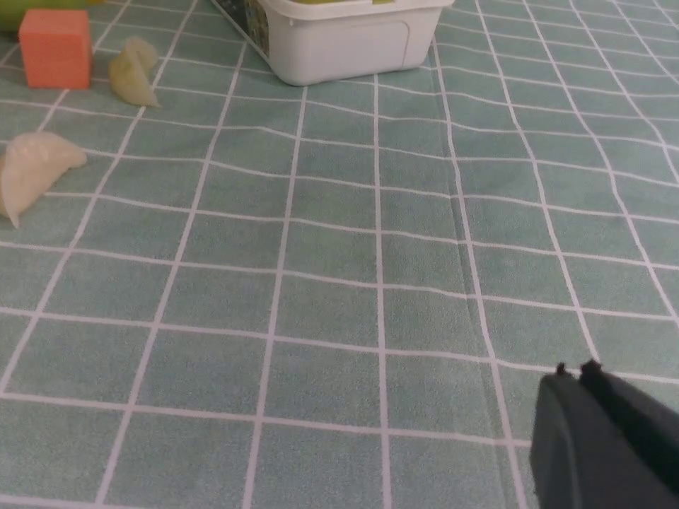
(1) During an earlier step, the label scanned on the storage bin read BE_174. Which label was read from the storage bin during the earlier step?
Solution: BE_174
(2) What's the distance from my viewpoint to the spot at pixel (73, 174)?
Solution: Its depth is about 0.333 m.
(3) the spot at pixel (322, 268) or the spot at pixel (135, 386) nearer to camera
Solution: The spot at pixel (135, 386) is in front.
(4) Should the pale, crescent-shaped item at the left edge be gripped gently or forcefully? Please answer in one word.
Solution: Gently
(5) Work out how far the whitish dumpling near (32, 174) is from the camera's viewpoint.
Solution: Estimated at 0.307 m.
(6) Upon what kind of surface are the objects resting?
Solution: A green cloth with pale grid lines
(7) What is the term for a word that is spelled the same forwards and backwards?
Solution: Such a word is called a palindrome.
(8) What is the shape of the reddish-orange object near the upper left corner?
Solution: The reddish-orange object is shaped like a cube.
